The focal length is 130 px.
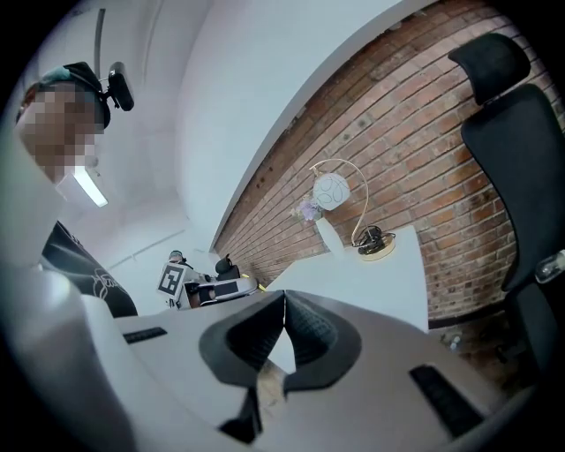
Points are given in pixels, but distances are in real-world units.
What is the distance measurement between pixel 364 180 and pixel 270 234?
2.638 feet

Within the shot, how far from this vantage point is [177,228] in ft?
8.333

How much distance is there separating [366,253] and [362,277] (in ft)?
0.319

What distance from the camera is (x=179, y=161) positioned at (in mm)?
1756

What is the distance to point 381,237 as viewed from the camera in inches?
16.58

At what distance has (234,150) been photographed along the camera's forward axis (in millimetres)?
762

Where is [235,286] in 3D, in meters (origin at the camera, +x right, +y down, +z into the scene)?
(-0.083, 0.106, 0.211)

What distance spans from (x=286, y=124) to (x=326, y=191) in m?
0.420

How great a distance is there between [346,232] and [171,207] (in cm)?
359.2

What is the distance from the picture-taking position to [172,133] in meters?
1.518

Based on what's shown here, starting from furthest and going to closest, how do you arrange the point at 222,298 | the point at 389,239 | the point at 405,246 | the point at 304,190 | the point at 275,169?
1. the point at 275,169
2. the point at 304,190
3. the point at 389,239
4. the point at 405,246
5. the point at 222,298

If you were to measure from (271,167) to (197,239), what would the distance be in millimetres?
2748

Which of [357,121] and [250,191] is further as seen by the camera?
[250,191]

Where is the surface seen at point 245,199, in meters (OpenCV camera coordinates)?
(-0.335, -0.220, 1.147)

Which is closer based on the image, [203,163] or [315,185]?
[315,185]

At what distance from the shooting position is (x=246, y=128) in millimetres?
624

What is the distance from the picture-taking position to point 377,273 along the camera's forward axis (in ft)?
1.177

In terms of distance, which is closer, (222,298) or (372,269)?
(222,298)

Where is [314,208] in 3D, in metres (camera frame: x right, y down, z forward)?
(0.136, -0.070, 0.572)

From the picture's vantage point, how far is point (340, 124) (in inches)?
18.34

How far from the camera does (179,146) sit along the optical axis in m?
1.532

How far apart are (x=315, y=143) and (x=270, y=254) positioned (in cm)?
98.5

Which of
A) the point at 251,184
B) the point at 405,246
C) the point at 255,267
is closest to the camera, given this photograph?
the point at 405,246
